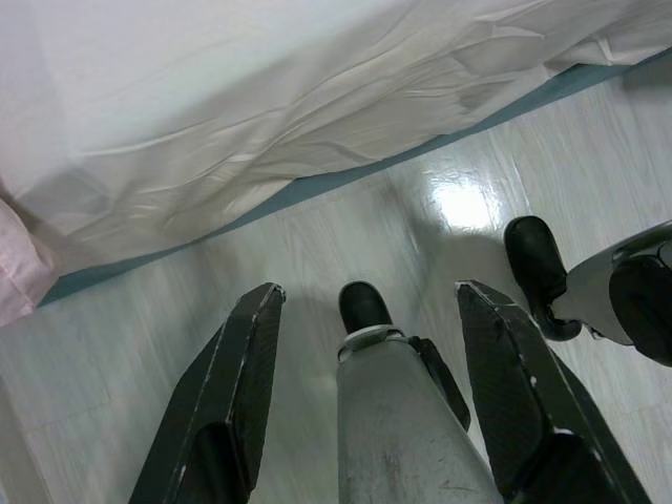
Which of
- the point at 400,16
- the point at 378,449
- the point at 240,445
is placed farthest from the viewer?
the point at 400,16

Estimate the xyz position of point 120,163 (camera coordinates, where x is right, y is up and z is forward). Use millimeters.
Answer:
(-132, 51, 257)

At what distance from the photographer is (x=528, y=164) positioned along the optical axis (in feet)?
2.079

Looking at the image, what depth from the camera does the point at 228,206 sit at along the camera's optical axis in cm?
43.2

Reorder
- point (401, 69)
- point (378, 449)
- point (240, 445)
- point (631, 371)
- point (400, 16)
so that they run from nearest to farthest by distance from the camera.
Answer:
1. point (240, 445)
2. point (378, 449)
3. point (400, 16)
4. point (401, 69)
5. point (631, 371)

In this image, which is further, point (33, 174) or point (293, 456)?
point (293, 456)

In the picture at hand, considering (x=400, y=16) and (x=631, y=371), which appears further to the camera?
(x=631, y=371)

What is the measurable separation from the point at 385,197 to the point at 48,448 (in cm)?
69.2

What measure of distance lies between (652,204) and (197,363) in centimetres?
74.7

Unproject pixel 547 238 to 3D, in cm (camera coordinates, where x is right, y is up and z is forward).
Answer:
(30.5, 1.2, 61.2)

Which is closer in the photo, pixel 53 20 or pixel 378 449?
pixel 378 449

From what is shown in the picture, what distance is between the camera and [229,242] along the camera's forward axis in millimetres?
661

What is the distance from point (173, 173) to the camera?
27.9 centimetres

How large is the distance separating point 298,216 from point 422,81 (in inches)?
15.83

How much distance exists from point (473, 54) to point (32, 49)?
25.9cm

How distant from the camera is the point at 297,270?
0.656 metres

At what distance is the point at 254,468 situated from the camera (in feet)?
0.268

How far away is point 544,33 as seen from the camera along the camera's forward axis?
271 mm

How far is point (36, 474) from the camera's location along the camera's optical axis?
2.321 feet

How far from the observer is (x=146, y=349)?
67.9 cm

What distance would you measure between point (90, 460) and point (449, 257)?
67.2cm

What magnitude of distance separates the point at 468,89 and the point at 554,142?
0.376m

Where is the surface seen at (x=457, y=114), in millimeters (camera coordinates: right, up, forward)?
(109, 120, 385)
